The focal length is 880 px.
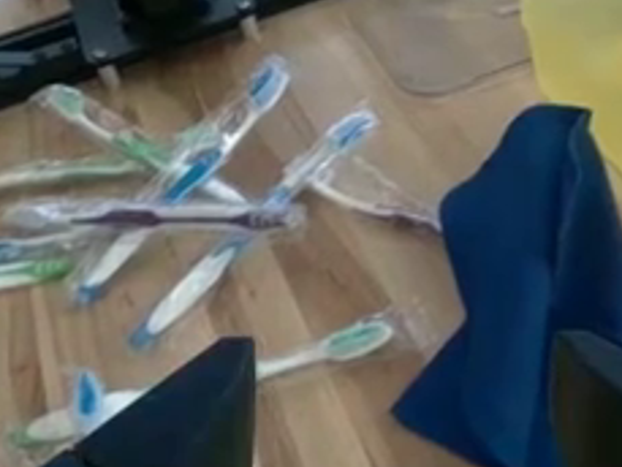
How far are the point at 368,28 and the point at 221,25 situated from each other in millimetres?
106

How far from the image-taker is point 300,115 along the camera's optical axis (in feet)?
1.84

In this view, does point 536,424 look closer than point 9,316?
Yes

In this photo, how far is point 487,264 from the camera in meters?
0.41

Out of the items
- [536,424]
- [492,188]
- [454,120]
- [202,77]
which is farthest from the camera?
[202,77]

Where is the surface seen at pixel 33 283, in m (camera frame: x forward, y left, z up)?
(0.493, 0.153, -0.028)

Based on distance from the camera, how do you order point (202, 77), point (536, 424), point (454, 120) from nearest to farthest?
point (536, 424), point (454, 120), point (202, 77)

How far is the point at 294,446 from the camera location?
390 millimetres

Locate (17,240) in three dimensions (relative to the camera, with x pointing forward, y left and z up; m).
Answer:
(0.516, 0.170, -0.004)

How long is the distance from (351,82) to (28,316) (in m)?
0.25

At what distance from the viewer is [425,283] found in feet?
1.45

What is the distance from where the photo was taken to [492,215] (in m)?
0.42

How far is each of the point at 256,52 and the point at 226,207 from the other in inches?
6.72

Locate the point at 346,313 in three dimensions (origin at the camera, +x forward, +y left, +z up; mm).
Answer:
(438, -18, -39)

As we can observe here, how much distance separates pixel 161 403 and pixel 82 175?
1.594 ft

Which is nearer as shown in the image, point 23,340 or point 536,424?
point 536,424

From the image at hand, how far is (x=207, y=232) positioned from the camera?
49.5 cm

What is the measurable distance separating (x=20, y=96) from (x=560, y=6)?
375mm

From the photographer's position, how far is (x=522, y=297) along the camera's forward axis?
38.6cm

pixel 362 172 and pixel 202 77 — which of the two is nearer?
pixel 362 172

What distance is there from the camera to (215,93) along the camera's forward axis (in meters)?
0.59

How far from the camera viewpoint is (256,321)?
44.4 cm

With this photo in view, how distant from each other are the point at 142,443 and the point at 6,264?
1.503 ft
